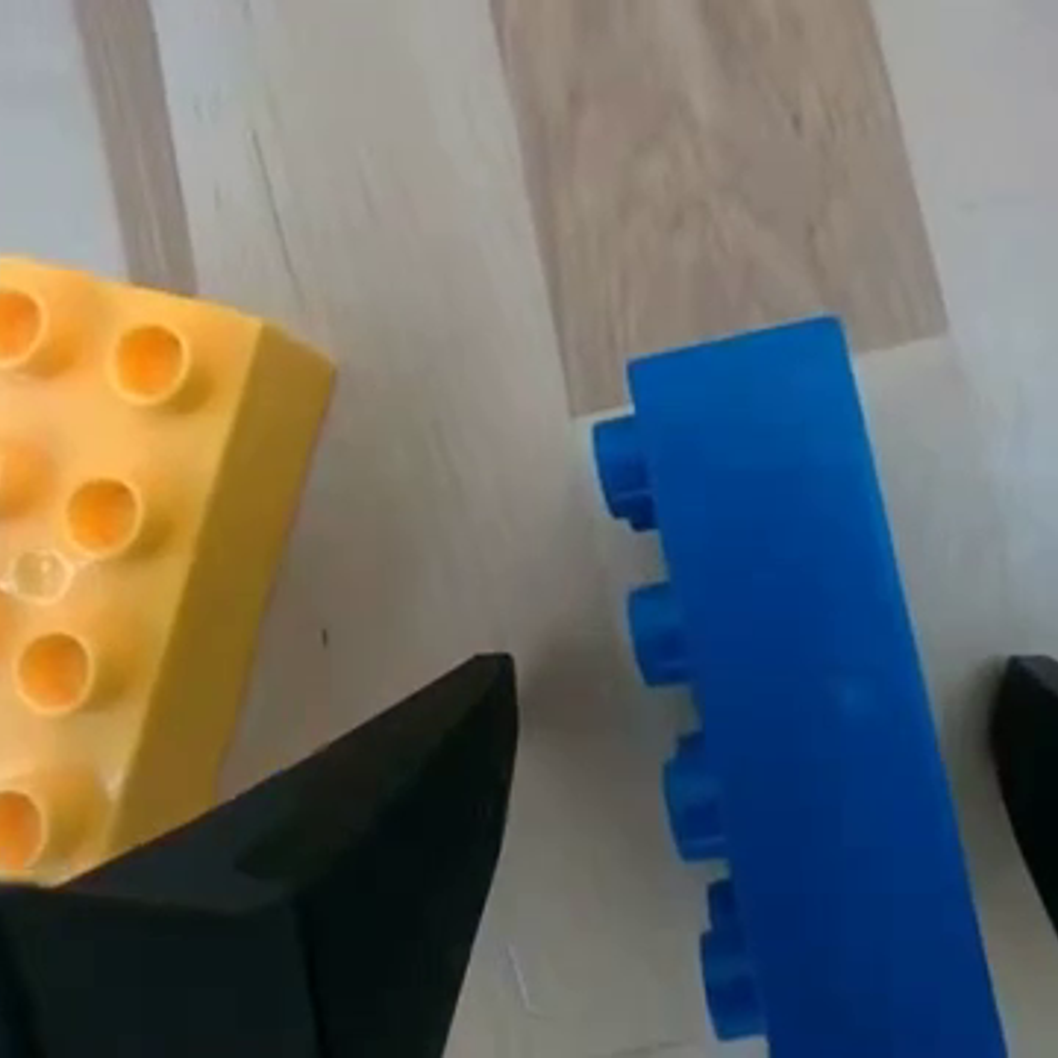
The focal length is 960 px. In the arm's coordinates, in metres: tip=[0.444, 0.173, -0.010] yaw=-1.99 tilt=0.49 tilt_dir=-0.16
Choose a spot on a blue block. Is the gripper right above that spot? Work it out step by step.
Blue block: pixel (806, 774)
Where the gripper would land: (765, 696)
Offset right in the picture: about 0.005 m
Offset up in the picture: about -0.006 m
Picture right, in the arm's axes = (cos(yaw), sin(yaw)) = (cos(-1.99), sin(-1.99)) = (-0.407, -0.913)
Picture up, in the arm's axes = (-sin(yaw), cos(yaw)) = (0.913, -0.407)
Move = offset right * picture right + offset up * picture up = 0.005 * (-0.407, -0.913) + (-0.006) * (0.913, -0.407) = (-0.008, -0.002) m
Goal = tip + move = (0.444, 0.173) + (-0.008, -0.002) = (0.436, 0.171) m
Distance to move = sqrt((-0.008)^2 + (-0.002)^2) = 0.008 m
Lined up (within 0.02 m)? 0.008 < 0.02, so yes
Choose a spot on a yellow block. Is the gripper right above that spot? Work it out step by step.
Yellow block: pixel (113, 468)
Where the gripper would land: (765, 696)
Offset right in the picture: about -0.065 m
Offset up in the picture: about 0.023 m
Picture right, in the arm's axes = (cos(yaw), sin(yaw)) = (cos(-1.99), sin(-1.99)) = (-0.407, -0.913)
Picture up, in the arm's axes = (-sin(yaw), cos(yaw)) = (0.913, -0.407)
Move = offset right * picture right + offset up * picture up = -0.065 * (-0.407, -0.913) + 0.023 * (0.913, -0.407) = (0.047, 0.050) m
Goal = tip + move = (0.444, 0.173) + (0.047, 0.050) = (0.491, 0.223) m
Distance to move = sqrt(0.047^2 + 0.050^2) = 0.069 m
Lined up (within 0.02 m)? 0.069 >= 0.02, so no
